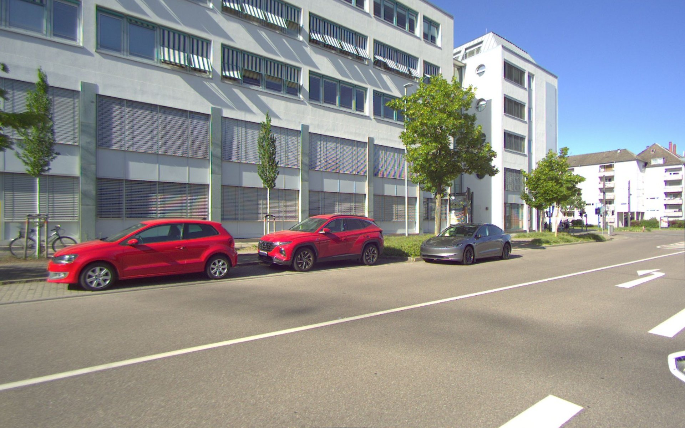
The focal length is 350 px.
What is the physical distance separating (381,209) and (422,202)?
5.11 m

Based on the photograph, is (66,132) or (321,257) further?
(66,132)

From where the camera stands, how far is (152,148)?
658 inches

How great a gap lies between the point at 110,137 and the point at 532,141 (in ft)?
134

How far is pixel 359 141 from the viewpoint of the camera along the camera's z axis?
80.5 ft

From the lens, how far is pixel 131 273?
25.1 feet

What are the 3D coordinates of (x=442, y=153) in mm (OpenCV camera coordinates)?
(4779, -2983, 17268)

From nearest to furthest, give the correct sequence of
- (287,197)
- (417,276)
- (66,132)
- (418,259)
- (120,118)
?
(417,276), (418,259), (66,132), (120,118), (287,197)

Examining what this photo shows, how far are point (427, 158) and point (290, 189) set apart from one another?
8.57 metres

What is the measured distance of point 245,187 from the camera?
19.7m

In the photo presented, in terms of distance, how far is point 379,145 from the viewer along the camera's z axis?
84.3 ft

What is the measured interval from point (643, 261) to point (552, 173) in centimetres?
1418

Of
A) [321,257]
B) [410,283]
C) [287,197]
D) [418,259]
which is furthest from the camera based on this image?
[287,197]

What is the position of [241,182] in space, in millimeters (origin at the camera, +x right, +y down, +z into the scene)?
(-5726, -1807, 19372)

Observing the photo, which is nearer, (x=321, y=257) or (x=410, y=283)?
(x=410, y=283)

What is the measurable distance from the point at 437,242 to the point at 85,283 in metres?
10.1

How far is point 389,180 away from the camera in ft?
86.7

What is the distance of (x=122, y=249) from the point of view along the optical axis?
7567 mm

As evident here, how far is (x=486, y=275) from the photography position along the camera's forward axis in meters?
9.38

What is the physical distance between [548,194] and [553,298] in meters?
21.9

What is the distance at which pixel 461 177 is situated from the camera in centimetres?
3903

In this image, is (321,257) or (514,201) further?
(514,201)

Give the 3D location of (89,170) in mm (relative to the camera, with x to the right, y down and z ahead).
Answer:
(-11007, -1898, 15146)
